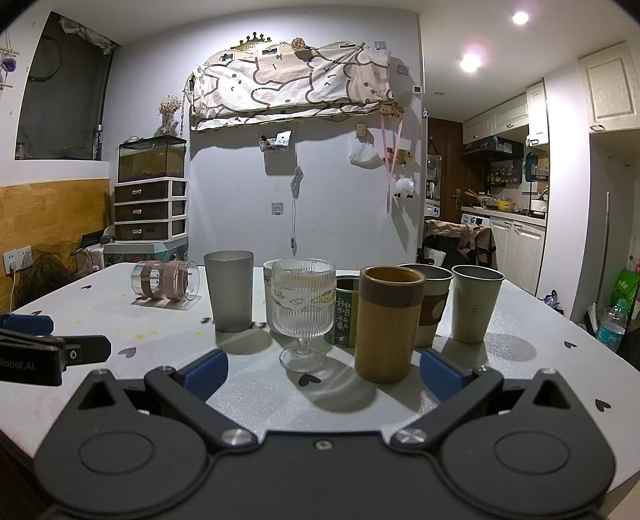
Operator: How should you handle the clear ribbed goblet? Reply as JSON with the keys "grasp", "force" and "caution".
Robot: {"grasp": "close around the sides of the bowl, keeping it upright", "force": "gentle", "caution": "it may be breakable and has cups close by, so lift it straight up before moving sideways"}
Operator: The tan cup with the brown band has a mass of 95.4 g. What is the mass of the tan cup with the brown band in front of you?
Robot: 95.4 g
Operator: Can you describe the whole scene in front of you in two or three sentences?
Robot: A white table decorated with small dark hearts holds a group of cups and glasses, including a clear ribbed goblet, a tan cup with a brown band and a striped glass lying on its side. Behind it is a pale wall with a patterned cloth cover mounted high up and a drawer unit with a tank on top. A kitchen with white cabinets is visible to the right.
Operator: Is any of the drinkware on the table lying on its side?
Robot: Yes, a striped glass is.
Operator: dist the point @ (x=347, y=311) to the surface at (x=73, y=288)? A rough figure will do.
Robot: about 68 centimetres
